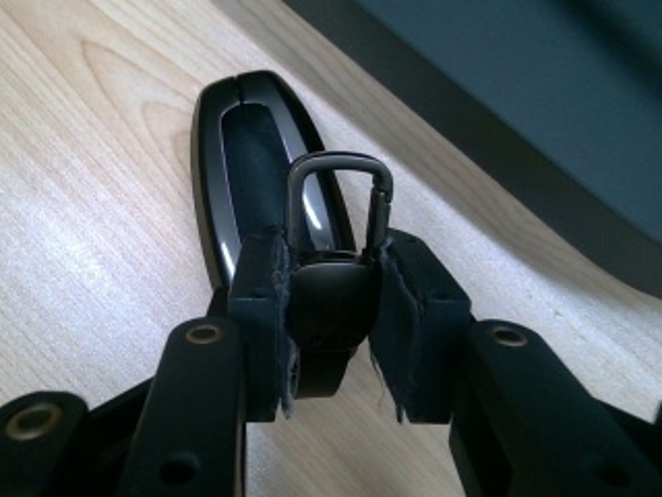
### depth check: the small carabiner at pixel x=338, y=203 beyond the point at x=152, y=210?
No

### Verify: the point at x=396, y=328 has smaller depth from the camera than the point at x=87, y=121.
Yes

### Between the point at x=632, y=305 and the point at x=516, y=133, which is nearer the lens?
The point at x=516, y=133

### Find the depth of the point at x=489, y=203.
About 141 mm

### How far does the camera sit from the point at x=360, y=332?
About 95 mm

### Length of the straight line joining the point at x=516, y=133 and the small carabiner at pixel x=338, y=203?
About 48 mm

